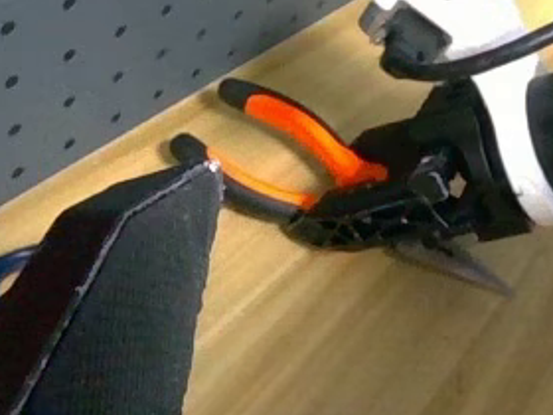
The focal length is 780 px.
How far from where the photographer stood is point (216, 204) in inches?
4.33

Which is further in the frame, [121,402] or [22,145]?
[22,145]

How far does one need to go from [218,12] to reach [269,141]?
0.062 metres

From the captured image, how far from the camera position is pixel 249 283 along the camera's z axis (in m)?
0.309

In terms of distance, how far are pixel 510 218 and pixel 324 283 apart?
7.7 centimetres

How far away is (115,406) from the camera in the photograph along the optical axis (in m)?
0.078

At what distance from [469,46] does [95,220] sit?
22.5cm

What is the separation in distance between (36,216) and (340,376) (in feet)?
0.430

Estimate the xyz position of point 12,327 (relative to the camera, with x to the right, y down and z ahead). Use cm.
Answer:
(-2.2, 1.0, 7.2)

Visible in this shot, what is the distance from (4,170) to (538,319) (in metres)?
0.218

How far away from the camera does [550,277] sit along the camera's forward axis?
0.327 metres

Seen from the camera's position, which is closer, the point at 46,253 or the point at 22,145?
the point at 46,253

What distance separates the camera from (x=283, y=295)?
0.307 metres

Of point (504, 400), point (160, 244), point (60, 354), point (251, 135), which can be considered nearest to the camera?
point (60, 354)

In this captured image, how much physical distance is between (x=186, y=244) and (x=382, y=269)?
22.8cm

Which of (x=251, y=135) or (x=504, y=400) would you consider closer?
(x=504, y=400)

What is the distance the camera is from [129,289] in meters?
0.082

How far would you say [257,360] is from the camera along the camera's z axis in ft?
0.953

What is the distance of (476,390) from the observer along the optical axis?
293mm

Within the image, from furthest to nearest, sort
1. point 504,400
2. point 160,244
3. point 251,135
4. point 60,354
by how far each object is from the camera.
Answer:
point 251,135 → point 504,400 → point 160,244 → point 60,354

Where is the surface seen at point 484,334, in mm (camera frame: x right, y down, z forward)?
(83, 51, 307)

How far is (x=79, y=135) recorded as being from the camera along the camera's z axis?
33.3 cm

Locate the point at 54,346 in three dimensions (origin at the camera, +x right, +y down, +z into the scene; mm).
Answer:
(-18, 11, 69)
